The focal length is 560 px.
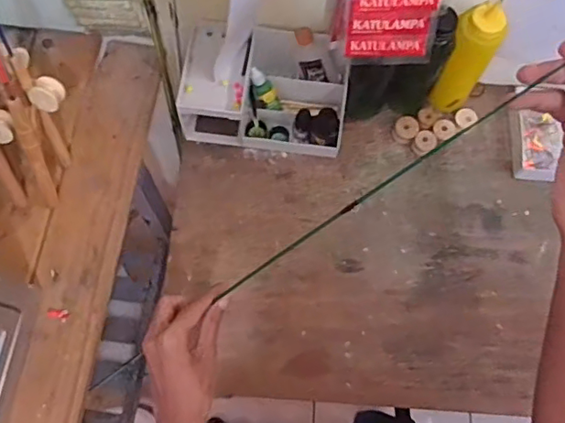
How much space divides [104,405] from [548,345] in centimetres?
113.8

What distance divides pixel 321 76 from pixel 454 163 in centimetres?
23.9

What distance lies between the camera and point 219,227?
79.2 centimetres

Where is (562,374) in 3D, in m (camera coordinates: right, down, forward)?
(0.200, 0.117, 0.403)

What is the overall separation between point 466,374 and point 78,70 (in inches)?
26.44

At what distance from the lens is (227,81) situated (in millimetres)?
774

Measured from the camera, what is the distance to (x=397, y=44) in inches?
27.16

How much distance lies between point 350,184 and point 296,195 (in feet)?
0.275

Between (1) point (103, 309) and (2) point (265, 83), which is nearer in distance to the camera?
(1) point (103, 309)

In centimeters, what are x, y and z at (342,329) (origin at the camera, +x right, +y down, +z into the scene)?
(8.2, 16.0, 76.0)

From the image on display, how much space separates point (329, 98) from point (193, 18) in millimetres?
223

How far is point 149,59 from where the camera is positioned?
798 millimetres

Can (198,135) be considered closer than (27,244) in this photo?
No

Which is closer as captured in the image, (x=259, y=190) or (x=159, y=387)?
(x=159, y=387)

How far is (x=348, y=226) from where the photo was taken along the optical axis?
79.0cm

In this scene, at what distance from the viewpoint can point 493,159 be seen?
84.8 centimetres

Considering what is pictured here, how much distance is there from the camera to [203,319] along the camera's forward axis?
1.812 ft

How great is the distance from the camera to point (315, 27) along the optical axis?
772 millimetres

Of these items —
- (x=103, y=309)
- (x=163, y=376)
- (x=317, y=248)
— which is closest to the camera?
(x=163, y=376)

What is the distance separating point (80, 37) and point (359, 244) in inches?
19.56

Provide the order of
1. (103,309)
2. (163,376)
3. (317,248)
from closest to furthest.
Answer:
(163,376) < (103,309) < (317,248)

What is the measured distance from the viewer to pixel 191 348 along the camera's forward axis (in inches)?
20.93

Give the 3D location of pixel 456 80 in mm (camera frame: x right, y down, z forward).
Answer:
(249, -188, 809)
